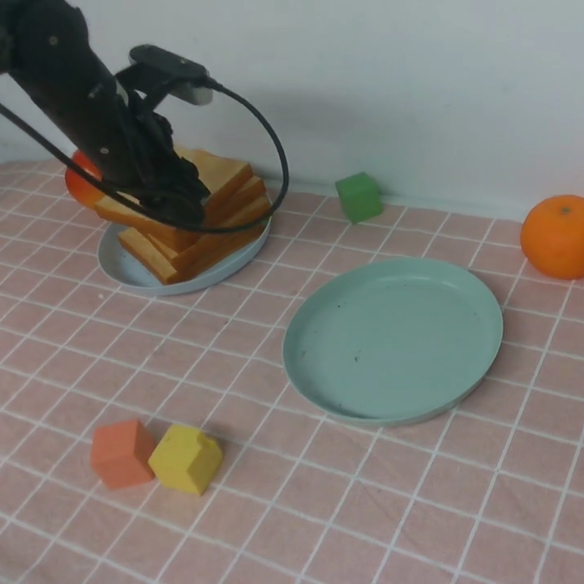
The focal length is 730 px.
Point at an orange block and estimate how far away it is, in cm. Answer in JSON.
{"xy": [122, 440], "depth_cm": 55.8}
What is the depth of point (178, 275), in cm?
73.1
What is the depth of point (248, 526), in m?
0.53
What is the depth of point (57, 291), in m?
0.77
